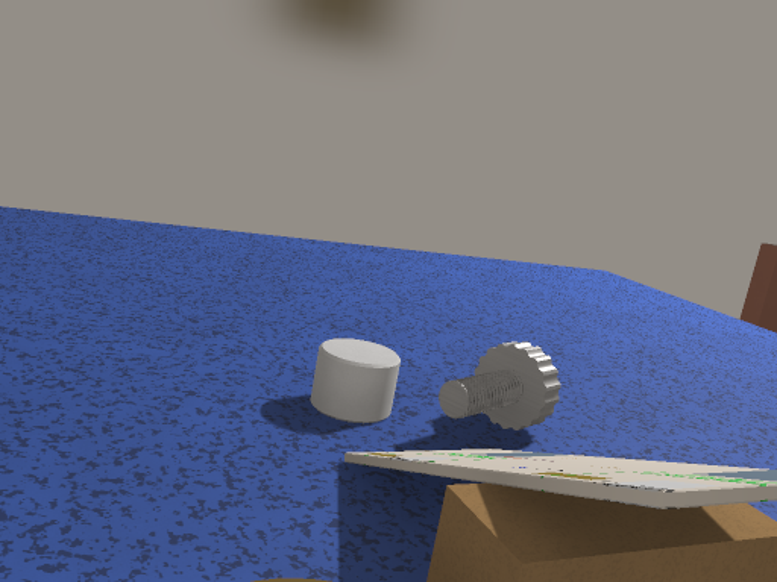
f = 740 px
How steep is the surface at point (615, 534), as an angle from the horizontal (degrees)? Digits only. 0
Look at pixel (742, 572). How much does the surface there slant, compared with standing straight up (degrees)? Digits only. 0
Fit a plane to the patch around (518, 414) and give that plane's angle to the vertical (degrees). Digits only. 0
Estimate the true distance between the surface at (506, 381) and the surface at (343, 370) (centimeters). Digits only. 8.7
